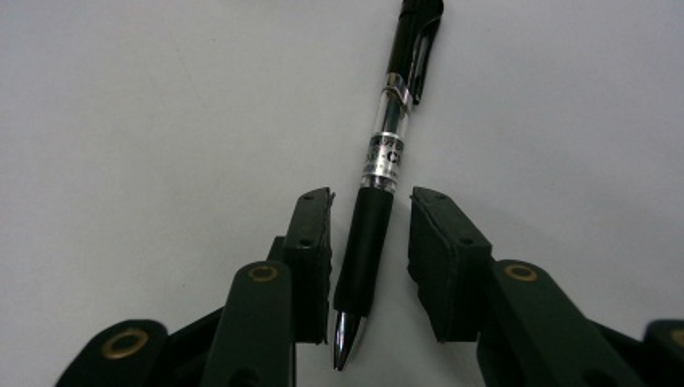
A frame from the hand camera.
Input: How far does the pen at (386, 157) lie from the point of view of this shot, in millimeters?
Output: Looks like 114 mm.
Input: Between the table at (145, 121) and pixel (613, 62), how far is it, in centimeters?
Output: Estimated: 17.8 cm.
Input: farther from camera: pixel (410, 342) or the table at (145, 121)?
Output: The table at (145, 121) lies farther out.
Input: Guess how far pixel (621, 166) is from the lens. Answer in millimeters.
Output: I'd say 115 mm.
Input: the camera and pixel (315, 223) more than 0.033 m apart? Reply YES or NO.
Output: YES
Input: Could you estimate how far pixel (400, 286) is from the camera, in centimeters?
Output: The depth is 11.1 cm.
